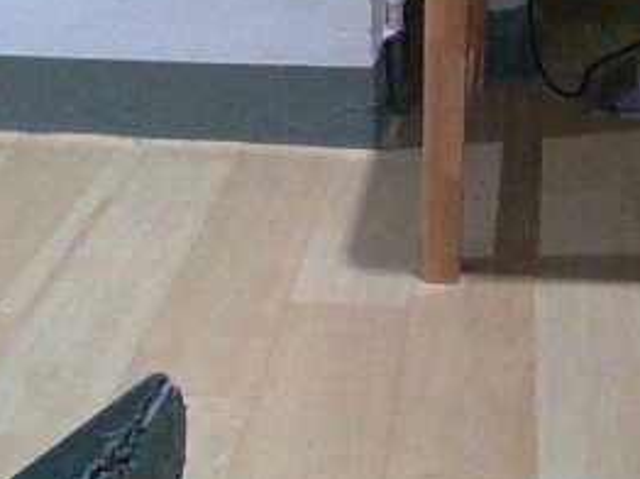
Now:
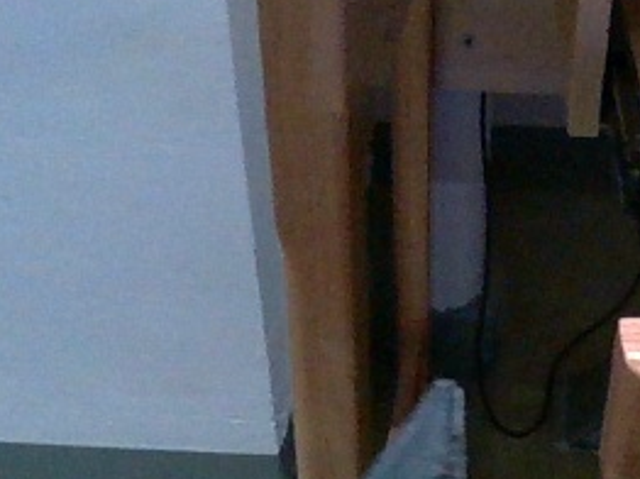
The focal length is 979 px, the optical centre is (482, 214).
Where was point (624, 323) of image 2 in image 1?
moved
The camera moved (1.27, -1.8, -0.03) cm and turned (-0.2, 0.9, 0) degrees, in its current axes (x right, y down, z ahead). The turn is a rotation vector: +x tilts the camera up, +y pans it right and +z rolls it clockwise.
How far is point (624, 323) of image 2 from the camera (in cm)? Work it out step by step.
Same point in image 1: it moved, so can't triangulate
Estimated depth ≈ 24.1 cm
